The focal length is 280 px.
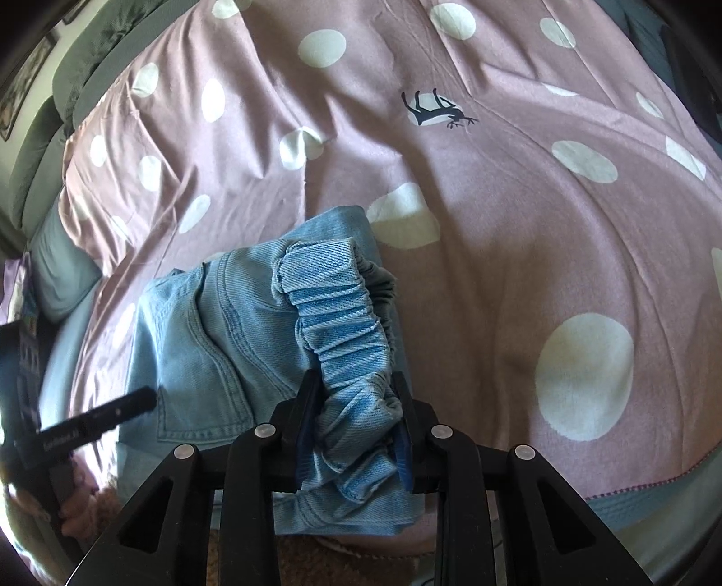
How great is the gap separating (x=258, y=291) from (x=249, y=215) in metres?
0.192

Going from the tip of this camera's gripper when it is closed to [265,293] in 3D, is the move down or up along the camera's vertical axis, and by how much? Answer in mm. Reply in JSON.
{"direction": "up", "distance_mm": 44}

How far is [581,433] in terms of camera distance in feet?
0.324

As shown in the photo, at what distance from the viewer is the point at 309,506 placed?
9.8 cm

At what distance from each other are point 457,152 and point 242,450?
26.6 centimetres

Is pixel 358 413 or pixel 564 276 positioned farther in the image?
pixel 564 276

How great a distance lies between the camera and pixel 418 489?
63mm

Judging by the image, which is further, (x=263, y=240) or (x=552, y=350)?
(x=263, y=240)

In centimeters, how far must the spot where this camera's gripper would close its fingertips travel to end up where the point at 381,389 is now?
4.1

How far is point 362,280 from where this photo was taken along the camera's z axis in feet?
0.338

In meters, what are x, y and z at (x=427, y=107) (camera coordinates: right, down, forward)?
(0.082, -0.250, 0.271)

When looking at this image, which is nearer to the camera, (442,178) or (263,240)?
(442,178)

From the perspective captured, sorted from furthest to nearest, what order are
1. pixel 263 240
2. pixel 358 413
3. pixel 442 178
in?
pixel 263 240 > pixel 442 178 > pixel 358 413

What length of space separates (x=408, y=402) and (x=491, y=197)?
0.546 ft

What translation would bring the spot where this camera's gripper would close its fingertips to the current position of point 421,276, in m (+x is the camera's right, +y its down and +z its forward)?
(0.038, -0.058, 0.045)

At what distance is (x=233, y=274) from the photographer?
0.128 meters

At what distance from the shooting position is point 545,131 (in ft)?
0.623

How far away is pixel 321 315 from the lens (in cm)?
10.3

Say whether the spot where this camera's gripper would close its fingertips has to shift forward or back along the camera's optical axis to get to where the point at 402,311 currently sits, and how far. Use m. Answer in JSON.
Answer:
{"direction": "forward", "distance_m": 0.037}

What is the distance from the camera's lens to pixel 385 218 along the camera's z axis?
207 mm

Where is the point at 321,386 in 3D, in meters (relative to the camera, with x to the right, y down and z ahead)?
(-0.014, 0.029, 0.100)

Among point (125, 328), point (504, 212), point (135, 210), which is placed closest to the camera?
point (504, 212)

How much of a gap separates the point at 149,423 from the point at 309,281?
0.163 meters

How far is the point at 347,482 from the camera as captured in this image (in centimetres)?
9.4

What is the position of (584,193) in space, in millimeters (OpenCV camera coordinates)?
(164, -85, 142)

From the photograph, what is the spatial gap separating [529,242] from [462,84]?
0.274 meters

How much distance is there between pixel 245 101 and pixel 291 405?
1.249 feet
